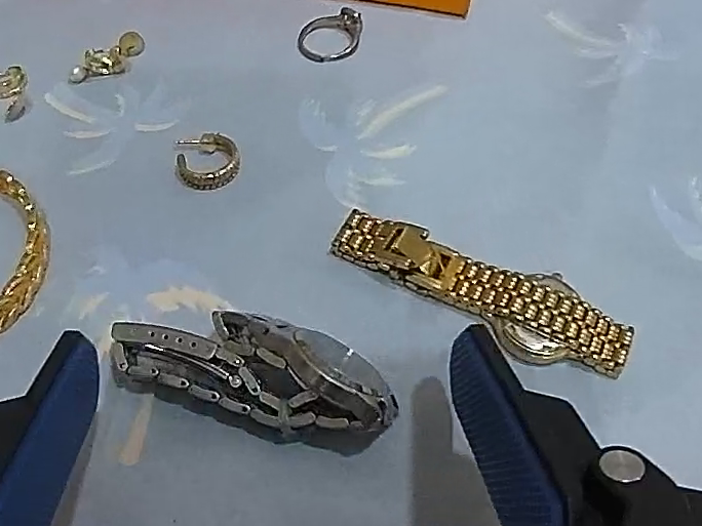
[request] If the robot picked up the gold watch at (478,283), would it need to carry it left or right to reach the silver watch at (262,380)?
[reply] Left.
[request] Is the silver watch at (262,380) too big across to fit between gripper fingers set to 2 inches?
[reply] Nope.
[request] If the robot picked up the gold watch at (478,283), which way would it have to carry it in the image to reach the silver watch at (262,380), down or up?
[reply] Down.
